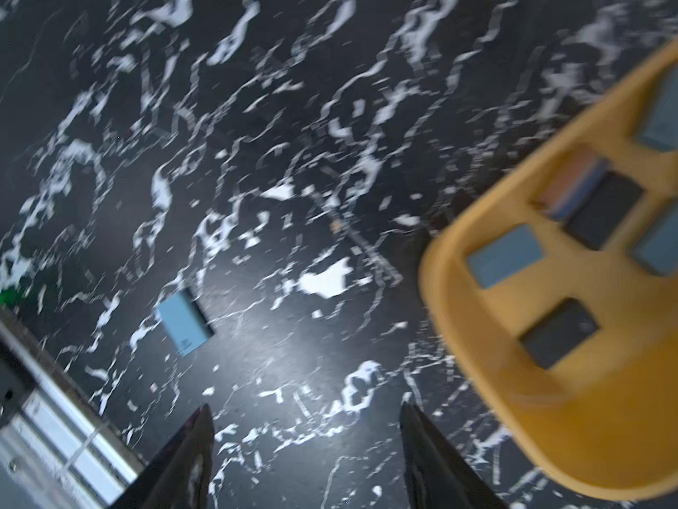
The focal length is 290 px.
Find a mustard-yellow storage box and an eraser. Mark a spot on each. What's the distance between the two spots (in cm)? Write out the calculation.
Mustard-yellow storage box: pixel (635, 397), depth ~ 17.7 cm
Eraser: pixel (185, 325), depth ~ 22.7 cm
Gap in the image plane ~ 30.2 cm
Depth gap = 22.7 - 17.7 = 5.0 cm
Distance = sqrt(gap in the image plane**2 + depth gap**2) = sqrt(30.2**2 + 5.0**2) = 30.6 cm
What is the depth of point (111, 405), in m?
0.250
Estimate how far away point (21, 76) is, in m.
0.241
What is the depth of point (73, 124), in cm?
23.8
